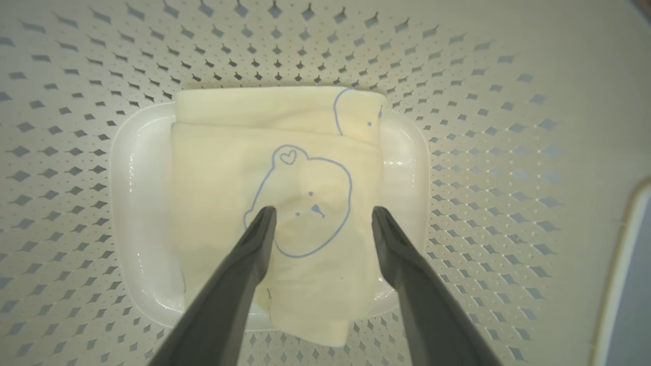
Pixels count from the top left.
Query: If I'm looking through this camera, how far away is the clothes located at (x=285, y=138)?
(1) 73 mm
(2) 38 mm
(3) 139 mm
Result: 3
Query: If I'm looking through this camera, how far away is point (x=300, y=273)?
(1) 140 mm
(2) 228 mm
Result: 1
Query: If I'm looking through this camera, how far away is point (x=138, y=227)?
(1) 90 mm
(2) 45 mm
(3) 178 mm
Result: 3
Query: If I'm looking through this camera, how far away is point (x=393, y=178)?
(1) 187 mm
(2) 380 mm
Result: 1
Query: If I'm looking through this camera, how far away is point (x=236, y=88)?
(1) 323 mm
(2) 149 mm
Result: 2
Query: If I'm looking through this camera, how far away is point (x=315, y=276)?
(1) 516 mm
(2) 269 mm
(3) 140 mm
Result: 3
Query: Guess how far point (x=412, y=190) is from the lens.
(1) 386 mm
(2) 85 mm
(3) 181 mm
(4) 40 mm
Result: 3
